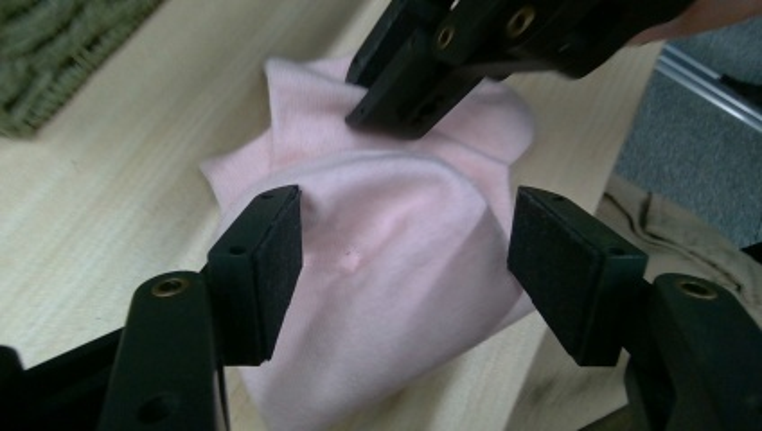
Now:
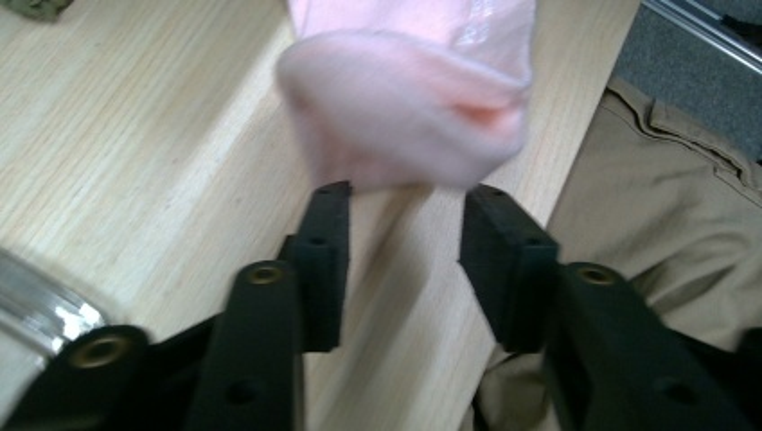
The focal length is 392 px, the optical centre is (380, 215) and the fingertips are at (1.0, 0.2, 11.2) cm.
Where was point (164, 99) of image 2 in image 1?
[136, 221]
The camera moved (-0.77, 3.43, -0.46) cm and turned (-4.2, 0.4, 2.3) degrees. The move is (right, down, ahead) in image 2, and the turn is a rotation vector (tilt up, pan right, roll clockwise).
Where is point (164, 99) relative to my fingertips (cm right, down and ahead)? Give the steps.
Match in image 1: (136, 221)
Lens distortion: small
Corrected for the turn = (136, 221) rotated by (4.2, -0.4, -2.3) degrees = (132, 202)
Shift in y = 202 - 99 = 103 px
Pixels from centre = 202 - 215 = -13 px
Depth = (focal length * move down - pixels from centre * move ahead) / shift = (392 * 3.43 - (-13) * (-0.46)) / 103 = (1344.56 - 5.98) / 103 = 1338.58 / 103 = 13.0 cm
Right of the camera = (x - centre x) * depth / focal length = (164 - 380) * 13.0 / 392 = -7.2 cm
Down from the camera = (y - centre y) * depth / focal length = (99 - 215) * 13.0 / 392 = -3.8 cm
Offset = (right, down, depth) - fingertips = (-7.2, -3.8, 13.0) - (1.0, 0.2, 11.2) = (-8.2, -4.0, 1.8) cm
Between the fingers? no
